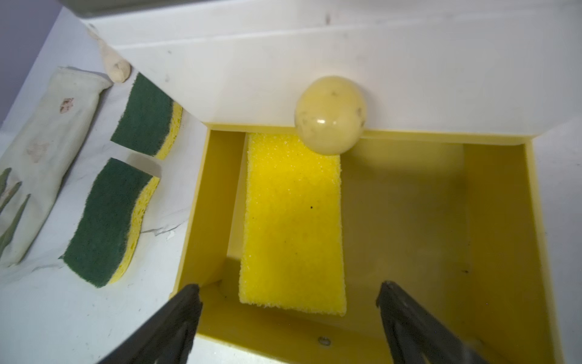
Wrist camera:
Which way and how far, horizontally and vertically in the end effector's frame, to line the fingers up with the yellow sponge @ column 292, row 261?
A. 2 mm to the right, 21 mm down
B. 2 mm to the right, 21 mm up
A
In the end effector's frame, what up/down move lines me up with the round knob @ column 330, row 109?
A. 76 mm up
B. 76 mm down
A
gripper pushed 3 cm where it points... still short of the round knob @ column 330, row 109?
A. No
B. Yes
A
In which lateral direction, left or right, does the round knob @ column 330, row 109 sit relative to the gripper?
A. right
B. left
A
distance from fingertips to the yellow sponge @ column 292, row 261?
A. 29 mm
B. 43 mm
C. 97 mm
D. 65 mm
B
